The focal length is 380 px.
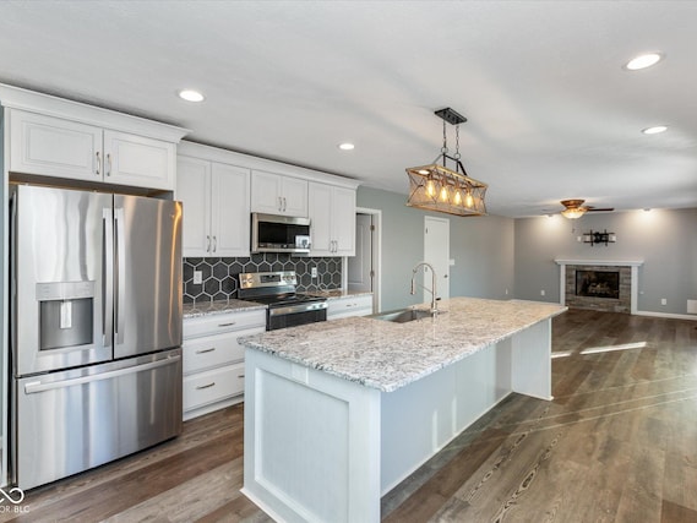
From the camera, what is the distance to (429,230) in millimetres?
6545

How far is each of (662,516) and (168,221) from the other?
330 centimetres

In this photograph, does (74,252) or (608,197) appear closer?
(74,252)

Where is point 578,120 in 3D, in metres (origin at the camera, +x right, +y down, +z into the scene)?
(1.61, -0.99, 2.62)

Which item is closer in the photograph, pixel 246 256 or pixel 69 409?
pixel 69 409

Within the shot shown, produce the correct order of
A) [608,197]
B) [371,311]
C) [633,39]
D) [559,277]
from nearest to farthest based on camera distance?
[633,39]
[371,311]
[608,197]
[559,277]

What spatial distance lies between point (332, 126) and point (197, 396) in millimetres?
2336

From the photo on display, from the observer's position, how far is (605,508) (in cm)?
193

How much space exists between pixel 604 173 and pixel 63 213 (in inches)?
197

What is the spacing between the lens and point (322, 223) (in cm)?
441

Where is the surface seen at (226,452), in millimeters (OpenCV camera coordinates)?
(-804, 1261, 2567)

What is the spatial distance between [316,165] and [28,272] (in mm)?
2643

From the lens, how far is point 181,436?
2798 millimetres

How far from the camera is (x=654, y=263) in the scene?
7.66m

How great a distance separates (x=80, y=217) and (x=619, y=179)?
5.42 m

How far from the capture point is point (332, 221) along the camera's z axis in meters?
4.52

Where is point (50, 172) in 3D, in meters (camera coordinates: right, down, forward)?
(-1.78, -0.54, 2.37)

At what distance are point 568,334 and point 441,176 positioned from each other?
4.81 m

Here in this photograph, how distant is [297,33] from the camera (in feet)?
5.47

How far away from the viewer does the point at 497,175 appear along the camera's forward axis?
4.46 meters

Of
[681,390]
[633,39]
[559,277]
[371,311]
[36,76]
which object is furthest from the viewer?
[559,277]

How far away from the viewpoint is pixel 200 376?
3.08 meters

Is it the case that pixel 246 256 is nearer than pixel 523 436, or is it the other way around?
pixel 523 436
